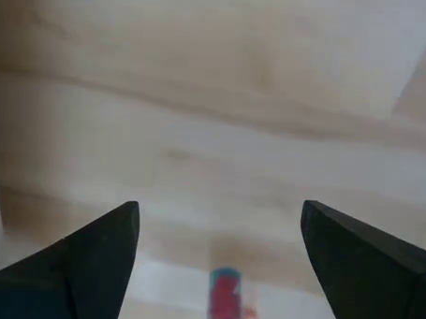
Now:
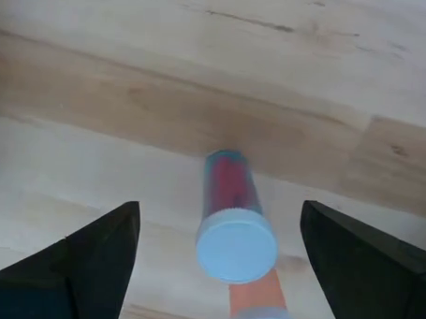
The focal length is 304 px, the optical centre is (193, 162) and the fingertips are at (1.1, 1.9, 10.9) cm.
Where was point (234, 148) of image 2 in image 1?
[231, 265]
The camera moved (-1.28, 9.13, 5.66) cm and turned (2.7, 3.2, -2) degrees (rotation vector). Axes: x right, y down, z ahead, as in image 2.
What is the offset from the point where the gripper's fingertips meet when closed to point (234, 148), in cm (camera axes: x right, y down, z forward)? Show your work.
Match in image 1: (231, 265)
Lens distortion: small
Corrected for the turn = (231, 265) rotated by (-2.7, -3.2, 2) degrees = (210, 282)
Parallax in y = 282 - 148 = 134 px
Pixels from centre = 282 - 162 = 120 px
Depth = (focal length * move down - pixels from centre * move ahead) / parallax = (304 * 9.13 - 120 * 5.66) / 134 = (2775.52 - 679.2) / 134 = 2096.32 / 134 = 15.6 cm
Right of the camera = (x - centre x) * depth / focal length = (234 - 193) * 15.6 / 304 = 2.1 cm
Down from the camera = (y - centre y) * depth / focal length = (148 - 162) * 15.6 / 304 = -0.7 cm
Offset = (right, down, depth) - fingertips = (2.1, -0.7, 15.6) - (1.1, 1.9, 10.9) = (1.0, -2.6, 4.7) cm
If I closed now, would that point be between the fingertips? no
